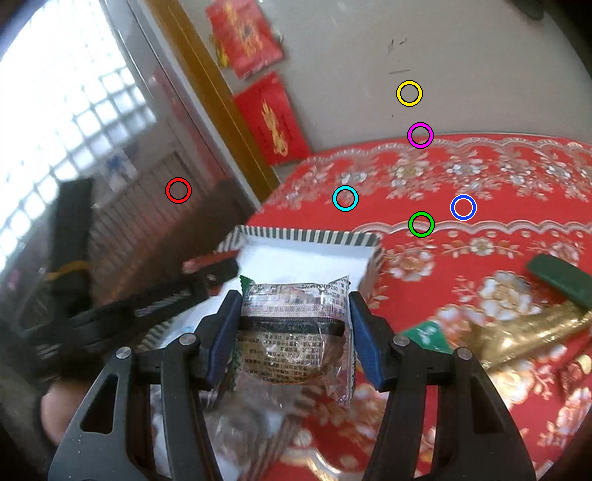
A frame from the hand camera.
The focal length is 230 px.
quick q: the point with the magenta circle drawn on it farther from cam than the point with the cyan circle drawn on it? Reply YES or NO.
YES

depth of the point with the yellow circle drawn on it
About 36.9 cm

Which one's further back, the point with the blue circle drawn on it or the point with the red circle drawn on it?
The point with the red circle drawn on it

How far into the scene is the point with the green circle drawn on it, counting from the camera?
About 24.1 cm

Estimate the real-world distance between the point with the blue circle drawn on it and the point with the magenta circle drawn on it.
About 28.5 cm

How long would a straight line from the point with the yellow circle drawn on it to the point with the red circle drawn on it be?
About 59.5 cm

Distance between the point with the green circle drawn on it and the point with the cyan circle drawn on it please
About 13.7 cm

